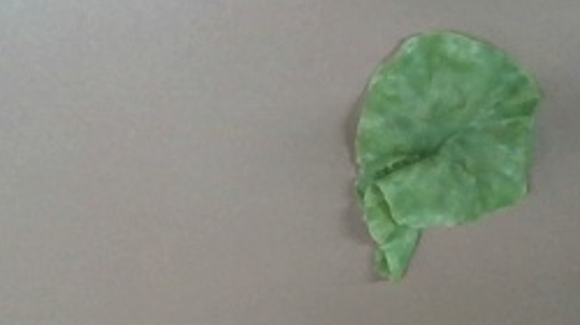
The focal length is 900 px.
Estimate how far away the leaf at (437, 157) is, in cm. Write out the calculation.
Physical size: about 9.9 cm
Edges: (357, 147), (527, 170)
Size in the image = sqrt((527 - 357)^2 + (170 - 147)^2) = 172 px
Depth = focal length * physical size / size in the image = 900 * 9.9 / 172 = 51.8 cm
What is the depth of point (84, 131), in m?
0.52
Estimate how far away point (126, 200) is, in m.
0.53
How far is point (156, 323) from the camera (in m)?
0.54
